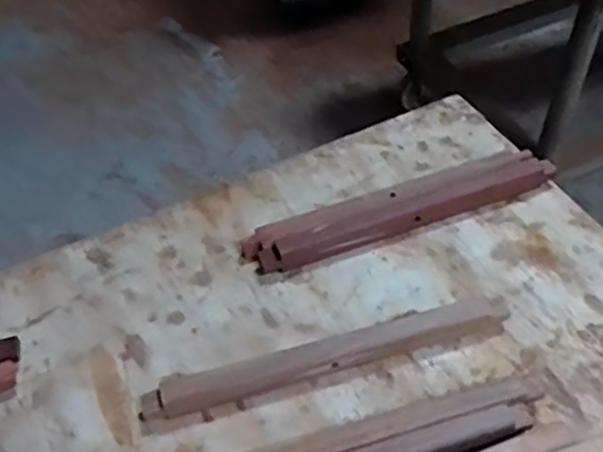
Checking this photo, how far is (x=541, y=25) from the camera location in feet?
7.067

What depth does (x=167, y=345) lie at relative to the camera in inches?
24.38

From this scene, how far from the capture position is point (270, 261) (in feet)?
2.171

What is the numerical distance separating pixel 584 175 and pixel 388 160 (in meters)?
1.119

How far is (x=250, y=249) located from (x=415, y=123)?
0.861 ft

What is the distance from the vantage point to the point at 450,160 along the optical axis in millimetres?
752

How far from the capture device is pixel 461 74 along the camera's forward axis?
6.869 ft

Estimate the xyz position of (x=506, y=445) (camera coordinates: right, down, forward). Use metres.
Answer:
(0.152, 0.163, 0.509)

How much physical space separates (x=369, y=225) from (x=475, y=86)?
5.363ft

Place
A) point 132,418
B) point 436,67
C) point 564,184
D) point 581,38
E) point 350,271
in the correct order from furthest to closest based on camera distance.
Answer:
point 436,67
point 564,184
point 581,38
point 350,271
point 132,418

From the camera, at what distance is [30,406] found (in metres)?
0.587

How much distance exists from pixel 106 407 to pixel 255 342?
5.37 inches

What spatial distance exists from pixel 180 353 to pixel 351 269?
17.7 centimetres

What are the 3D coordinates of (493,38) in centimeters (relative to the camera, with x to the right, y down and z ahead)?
(57.8, -56.5, 207.3)

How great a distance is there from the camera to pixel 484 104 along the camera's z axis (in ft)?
5.896

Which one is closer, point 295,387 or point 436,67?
point 295,387

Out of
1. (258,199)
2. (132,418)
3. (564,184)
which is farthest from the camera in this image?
(564,184)

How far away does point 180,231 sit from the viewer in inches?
27.69

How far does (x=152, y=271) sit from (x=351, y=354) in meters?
0.221

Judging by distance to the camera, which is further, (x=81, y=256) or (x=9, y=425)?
(x=81, y=256)

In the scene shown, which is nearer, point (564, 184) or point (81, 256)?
point (81, 256)

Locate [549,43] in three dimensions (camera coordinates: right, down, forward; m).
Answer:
(0.810, -0.598, 2.245)

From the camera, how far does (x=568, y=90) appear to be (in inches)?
54.69
